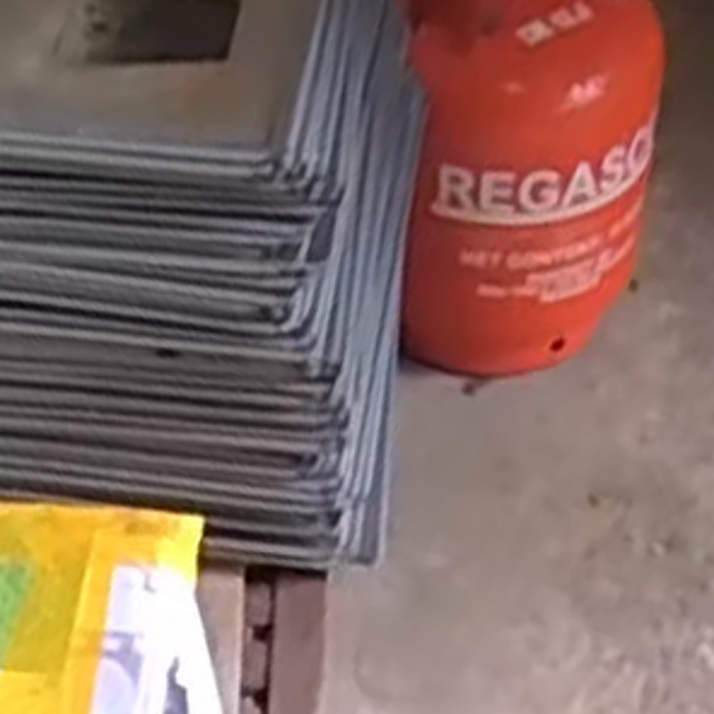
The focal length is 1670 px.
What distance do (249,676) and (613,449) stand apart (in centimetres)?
85.0

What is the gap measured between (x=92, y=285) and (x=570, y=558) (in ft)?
2.791

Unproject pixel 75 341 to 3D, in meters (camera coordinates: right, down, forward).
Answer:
(-0.157, -0.009, 0.926)

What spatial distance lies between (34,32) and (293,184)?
181mm

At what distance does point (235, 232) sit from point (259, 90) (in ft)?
0.256

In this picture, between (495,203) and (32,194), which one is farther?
(495,203)

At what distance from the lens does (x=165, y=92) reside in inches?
34.68

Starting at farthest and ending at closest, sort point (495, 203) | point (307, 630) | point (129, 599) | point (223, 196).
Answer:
1. point (495, 203)
2. point (307, 630)
3. point (223, 196)
4. point (129, 599)

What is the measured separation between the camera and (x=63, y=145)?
0.877 metres

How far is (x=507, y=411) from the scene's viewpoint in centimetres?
176.2

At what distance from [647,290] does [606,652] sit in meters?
0.499

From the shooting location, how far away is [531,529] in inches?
65.41

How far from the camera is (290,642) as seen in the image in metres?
1.007

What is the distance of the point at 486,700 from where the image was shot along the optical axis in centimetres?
153.4

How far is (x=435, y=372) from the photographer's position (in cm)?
180.7

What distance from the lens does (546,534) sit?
166.1 cm

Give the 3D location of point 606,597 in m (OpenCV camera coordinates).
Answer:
(0.234, 0.226, 1.618)

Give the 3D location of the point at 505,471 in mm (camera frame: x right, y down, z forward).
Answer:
(148, 115, 1704)

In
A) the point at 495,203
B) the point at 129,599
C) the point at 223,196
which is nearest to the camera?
the point at 129,599

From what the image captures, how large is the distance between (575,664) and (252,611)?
2.051 feet

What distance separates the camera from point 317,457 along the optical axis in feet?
3.198
